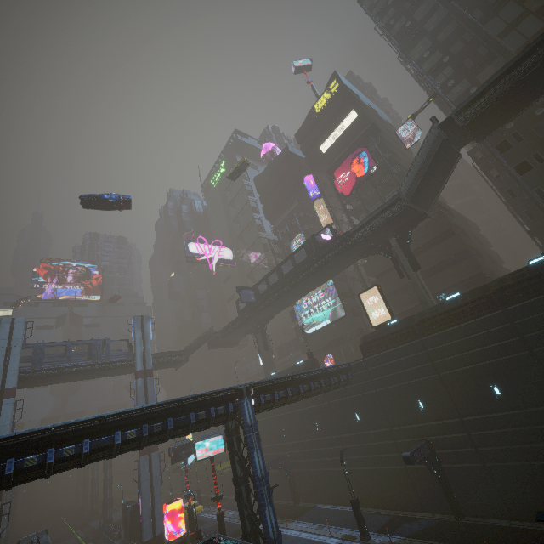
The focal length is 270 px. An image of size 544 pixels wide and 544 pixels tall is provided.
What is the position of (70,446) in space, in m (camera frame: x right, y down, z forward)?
(-9.52, 8.24, 12.83)

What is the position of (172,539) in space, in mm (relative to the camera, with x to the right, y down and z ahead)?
(-9966, 26674, 27141)

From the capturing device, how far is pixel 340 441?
27500mm

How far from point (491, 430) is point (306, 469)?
65.7ft

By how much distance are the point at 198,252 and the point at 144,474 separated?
154 ft

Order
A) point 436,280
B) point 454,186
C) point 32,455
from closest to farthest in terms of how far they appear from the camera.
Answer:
point 32,455 → point 436,280 → point 454,186

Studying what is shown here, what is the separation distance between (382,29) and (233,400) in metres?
51.5

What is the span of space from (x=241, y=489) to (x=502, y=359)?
19676 mm

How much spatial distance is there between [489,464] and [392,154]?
117ft

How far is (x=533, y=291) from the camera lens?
17.8 meters

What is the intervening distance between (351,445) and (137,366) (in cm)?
2854

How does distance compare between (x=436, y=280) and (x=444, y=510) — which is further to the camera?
(x=436, y=280)

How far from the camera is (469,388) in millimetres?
19766

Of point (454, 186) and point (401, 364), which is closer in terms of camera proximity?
point (401, 364)

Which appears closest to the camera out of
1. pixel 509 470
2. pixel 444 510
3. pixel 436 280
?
pixel 509 470

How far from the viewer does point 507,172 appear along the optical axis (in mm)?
28344

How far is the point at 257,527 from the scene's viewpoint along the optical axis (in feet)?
53.9

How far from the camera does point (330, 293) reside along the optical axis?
43.0 meters

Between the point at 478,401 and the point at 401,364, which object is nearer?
the point at 478,401

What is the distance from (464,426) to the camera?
778 inches

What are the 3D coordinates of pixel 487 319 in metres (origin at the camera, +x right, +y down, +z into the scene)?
(15.15, 3.32, 19.12)

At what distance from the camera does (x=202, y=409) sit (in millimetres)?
17406

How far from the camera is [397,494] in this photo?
23031 mm
